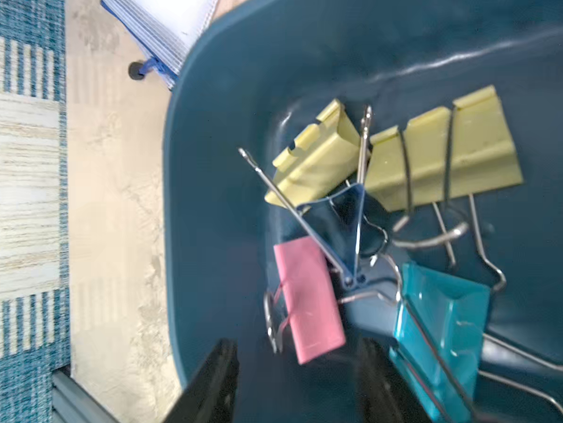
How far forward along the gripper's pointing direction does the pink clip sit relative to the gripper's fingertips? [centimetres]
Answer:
Approx. 4.6 cm
